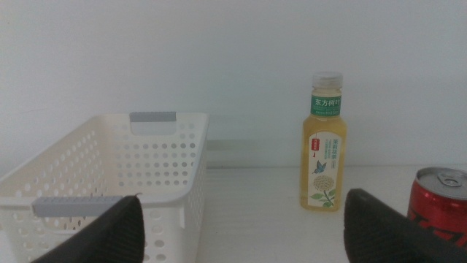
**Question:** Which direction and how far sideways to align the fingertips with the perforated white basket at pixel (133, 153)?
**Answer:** Left: 163 millimetres.

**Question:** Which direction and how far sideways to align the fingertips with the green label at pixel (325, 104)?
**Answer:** Right: 124 millimetres.

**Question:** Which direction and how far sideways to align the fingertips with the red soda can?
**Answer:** Right: 167 millimetres.

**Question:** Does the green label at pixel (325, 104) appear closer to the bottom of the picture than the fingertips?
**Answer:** No.

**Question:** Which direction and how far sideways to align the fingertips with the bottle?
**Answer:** Right: 125 millimetres.

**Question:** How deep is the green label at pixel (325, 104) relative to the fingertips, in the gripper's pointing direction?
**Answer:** 347 millimetres.

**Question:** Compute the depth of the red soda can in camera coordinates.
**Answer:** 277 millimetres.

